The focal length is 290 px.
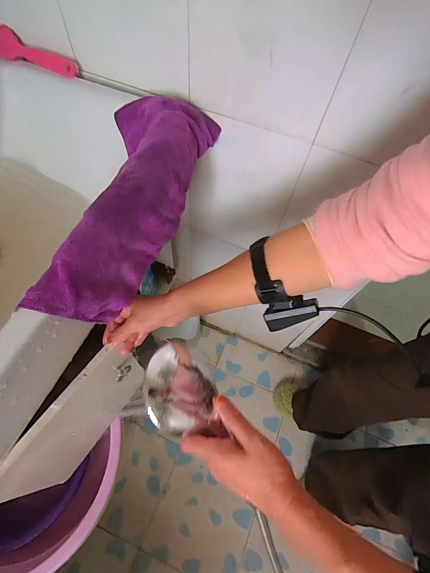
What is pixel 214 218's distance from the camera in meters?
0.65

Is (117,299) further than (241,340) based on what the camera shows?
No

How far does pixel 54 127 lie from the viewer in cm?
52.0

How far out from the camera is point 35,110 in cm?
49.7

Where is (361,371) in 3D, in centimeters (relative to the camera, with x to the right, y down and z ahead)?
(36.0, 21.0, 71.1)

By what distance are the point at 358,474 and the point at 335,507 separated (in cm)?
30.0

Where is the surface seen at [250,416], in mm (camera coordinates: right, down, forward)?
(132, 487, 1082)

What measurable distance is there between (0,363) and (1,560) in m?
0.62

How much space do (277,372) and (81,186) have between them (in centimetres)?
93.4

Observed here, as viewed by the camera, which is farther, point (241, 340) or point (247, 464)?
point (241, 340)

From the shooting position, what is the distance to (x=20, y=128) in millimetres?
520

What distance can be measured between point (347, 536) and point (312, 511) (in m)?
0.03

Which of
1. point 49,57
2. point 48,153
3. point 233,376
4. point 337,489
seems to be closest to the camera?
point 49,57

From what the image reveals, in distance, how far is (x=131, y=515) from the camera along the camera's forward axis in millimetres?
917

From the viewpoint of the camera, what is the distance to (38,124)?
0.52 meters

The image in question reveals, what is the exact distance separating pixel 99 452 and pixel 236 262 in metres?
0.64

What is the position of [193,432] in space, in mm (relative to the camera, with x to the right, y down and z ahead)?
(-23, 158, 314)

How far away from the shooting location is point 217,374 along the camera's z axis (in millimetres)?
1147

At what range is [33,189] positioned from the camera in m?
0.48

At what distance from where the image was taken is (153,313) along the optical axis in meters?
0.41

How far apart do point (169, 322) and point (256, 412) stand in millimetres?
819

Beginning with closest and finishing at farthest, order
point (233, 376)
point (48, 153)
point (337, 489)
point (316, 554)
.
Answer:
point (316, 554) < point (48, 153) < point (337, 489) < point (233, 376)

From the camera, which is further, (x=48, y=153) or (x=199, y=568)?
(x=199, y=568)
